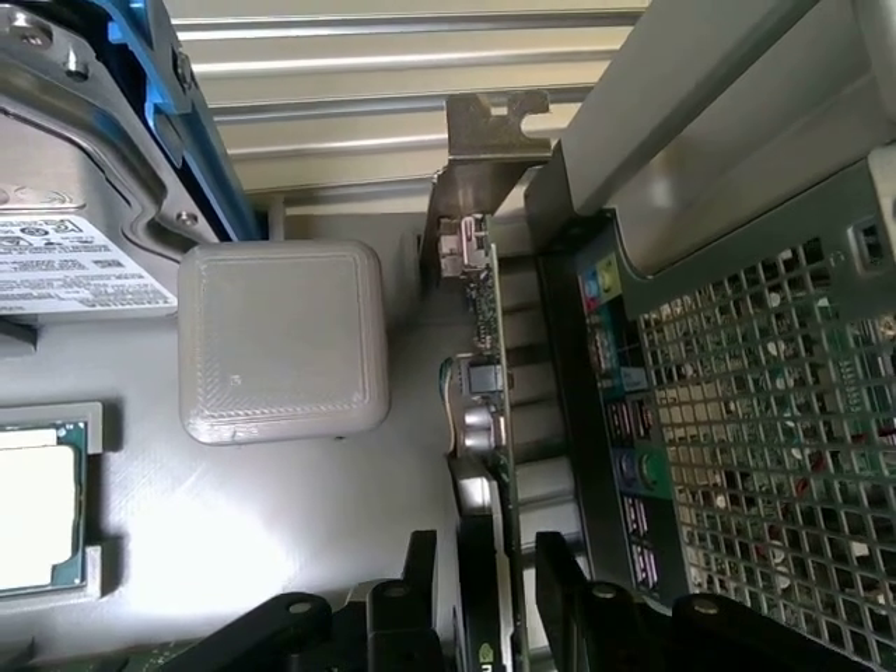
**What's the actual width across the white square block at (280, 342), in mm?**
28 millimeters.

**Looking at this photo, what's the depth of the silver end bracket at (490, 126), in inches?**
3.9 inches.

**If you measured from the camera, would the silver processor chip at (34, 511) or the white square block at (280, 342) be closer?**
The white square block.

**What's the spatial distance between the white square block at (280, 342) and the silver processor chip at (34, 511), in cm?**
16.0 centimeters.

